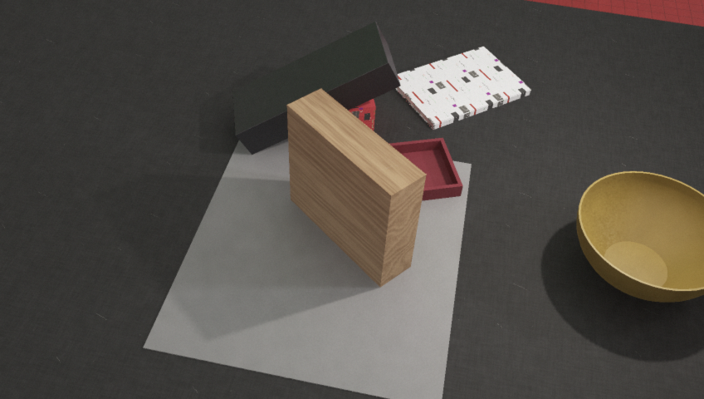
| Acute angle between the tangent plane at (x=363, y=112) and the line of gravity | 0 degrees |
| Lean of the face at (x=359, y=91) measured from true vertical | 0 degrees |
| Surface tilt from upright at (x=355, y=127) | 90 degrees |
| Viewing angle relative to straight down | 42 degrees |
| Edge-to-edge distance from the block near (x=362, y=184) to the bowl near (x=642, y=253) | 19.0 centimeters |
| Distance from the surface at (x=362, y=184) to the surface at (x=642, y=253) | 38.9 centimeters |
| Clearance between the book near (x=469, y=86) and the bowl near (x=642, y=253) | 24.6 centimeters |
